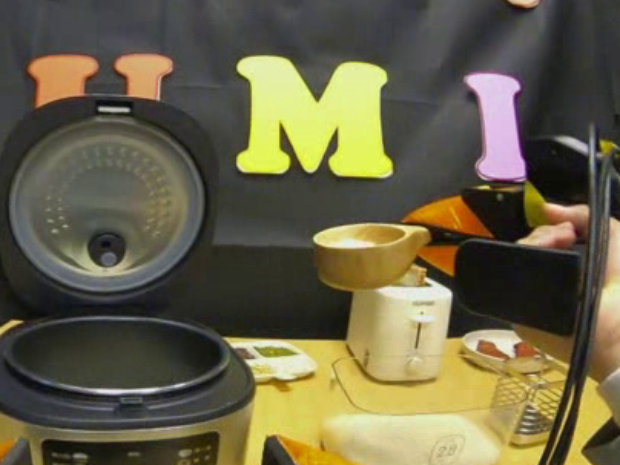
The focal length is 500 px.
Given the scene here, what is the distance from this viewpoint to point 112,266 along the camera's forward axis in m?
0.459

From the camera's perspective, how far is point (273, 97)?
0.970 metres

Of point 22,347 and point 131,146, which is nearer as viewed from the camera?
point 22,347

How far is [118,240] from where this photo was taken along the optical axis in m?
0.460

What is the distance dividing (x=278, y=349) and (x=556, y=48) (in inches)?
41.39

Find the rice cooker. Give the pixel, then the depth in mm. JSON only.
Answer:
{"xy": [117, 424], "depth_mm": 270}

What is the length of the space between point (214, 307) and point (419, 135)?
1.978 ft

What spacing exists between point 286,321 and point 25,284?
2.095ft

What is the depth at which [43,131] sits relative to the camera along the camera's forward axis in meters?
0.375

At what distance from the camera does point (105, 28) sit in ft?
2.883

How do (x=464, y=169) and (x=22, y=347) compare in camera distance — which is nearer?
(x=22, y=347)

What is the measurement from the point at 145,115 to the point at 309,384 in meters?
0.491

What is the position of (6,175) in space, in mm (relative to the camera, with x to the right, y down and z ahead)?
(-268, -60, 376)

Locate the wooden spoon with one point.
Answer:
[369,255]

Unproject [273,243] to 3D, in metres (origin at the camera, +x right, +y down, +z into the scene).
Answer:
(-0.072, 0.024, 0.985)

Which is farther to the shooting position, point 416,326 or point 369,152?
point 369,152

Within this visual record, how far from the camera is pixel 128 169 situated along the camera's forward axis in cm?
43.8

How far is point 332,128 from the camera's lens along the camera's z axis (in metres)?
1.001

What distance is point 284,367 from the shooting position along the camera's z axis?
0.720 metres
